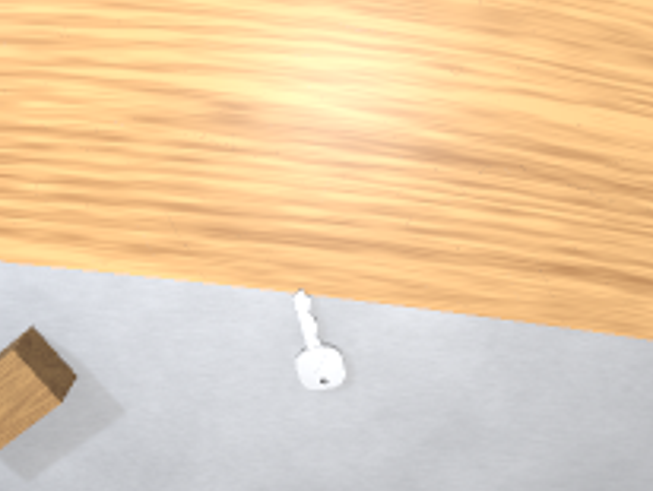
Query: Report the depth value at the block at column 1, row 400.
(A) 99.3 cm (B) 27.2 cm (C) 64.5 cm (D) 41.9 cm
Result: (D)
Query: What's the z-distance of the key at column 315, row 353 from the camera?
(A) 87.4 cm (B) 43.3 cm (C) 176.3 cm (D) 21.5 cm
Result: (B)
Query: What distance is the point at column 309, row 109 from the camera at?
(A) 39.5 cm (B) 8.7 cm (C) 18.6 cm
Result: (A)
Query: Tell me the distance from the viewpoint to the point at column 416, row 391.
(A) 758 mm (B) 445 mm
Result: (B)
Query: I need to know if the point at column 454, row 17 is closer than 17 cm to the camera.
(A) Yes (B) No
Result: (B)
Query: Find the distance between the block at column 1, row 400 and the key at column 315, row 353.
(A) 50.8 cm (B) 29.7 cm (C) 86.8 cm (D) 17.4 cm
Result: (D)
